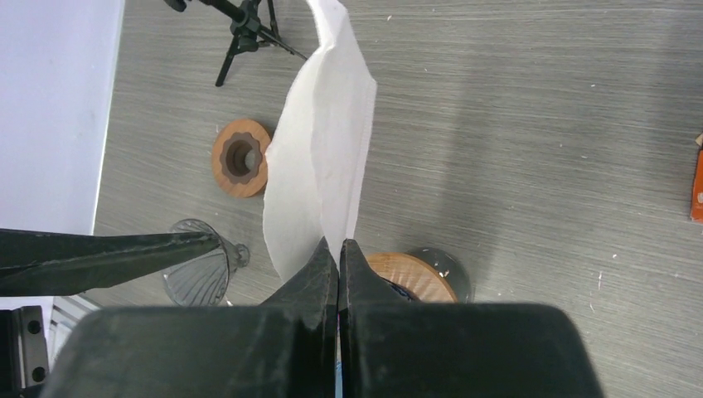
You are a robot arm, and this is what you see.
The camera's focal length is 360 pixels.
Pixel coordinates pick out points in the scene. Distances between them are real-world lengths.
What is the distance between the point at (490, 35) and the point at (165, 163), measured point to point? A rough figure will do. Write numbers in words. Forty-eight centimetres
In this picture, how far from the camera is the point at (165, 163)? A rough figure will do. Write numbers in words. Fifty-five centimetres
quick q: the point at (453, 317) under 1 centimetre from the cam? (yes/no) No
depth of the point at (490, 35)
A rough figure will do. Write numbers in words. Thirty-six centimetres
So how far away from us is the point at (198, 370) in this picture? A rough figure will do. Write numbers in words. Three centimetres
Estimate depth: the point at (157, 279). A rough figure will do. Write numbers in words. Fifty-six centimetres
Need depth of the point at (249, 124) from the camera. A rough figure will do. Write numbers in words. Forty-four centimetres
